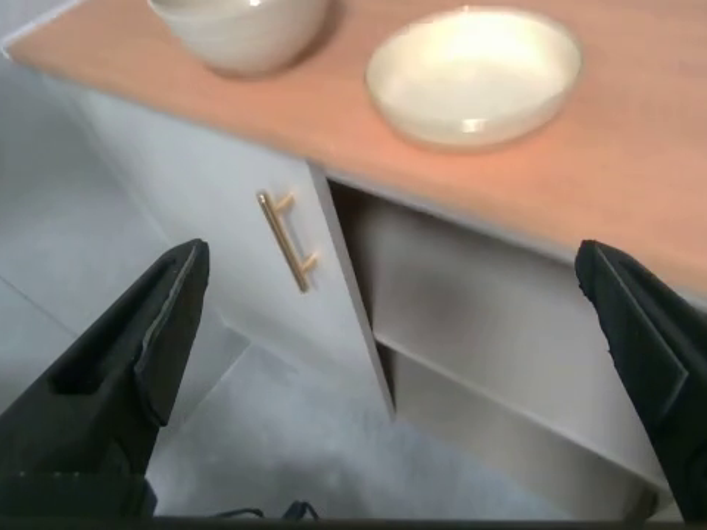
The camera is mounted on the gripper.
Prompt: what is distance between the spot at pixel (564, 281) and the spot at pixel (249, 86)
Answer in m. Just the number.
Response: 0.485

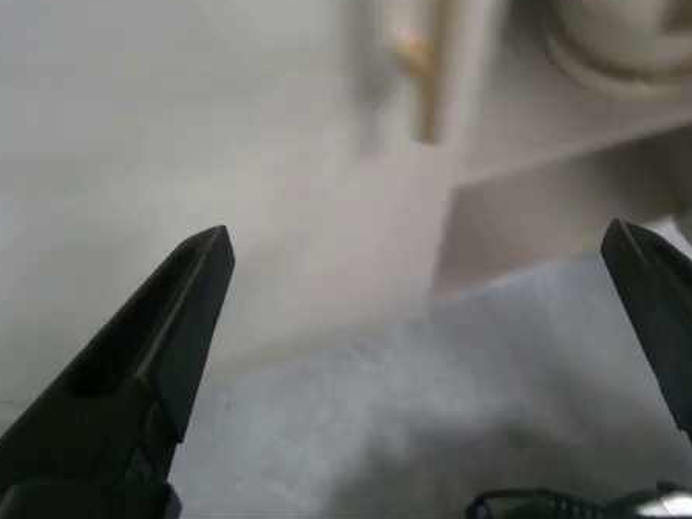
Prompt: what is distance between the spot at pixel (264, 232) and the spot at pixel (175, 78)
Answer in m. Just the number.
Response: 0.138

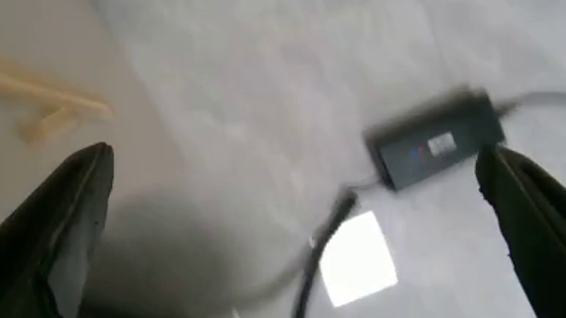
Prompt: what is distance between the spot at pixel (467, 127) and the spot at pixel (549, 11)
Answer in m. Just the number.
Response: 0.256

